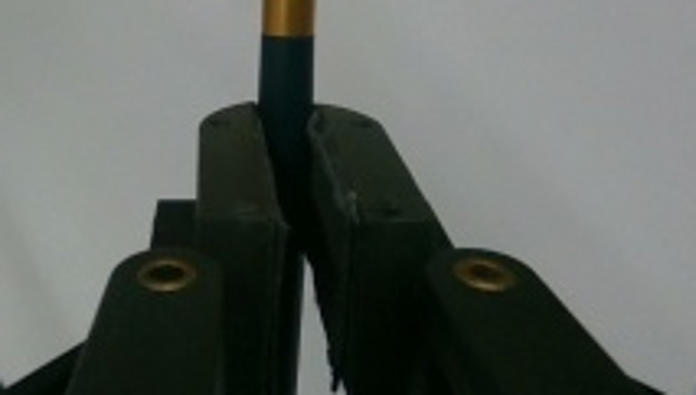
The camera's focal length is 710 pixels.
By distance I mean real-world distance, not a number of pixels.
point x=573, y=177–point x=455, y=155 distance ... 3.7 centimeters.
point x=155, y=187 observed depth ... 22.2 centimeters.
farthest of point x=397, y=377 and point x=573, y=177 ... Point x=573, y=177.
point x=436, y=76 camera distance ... 25.1 centimeters.
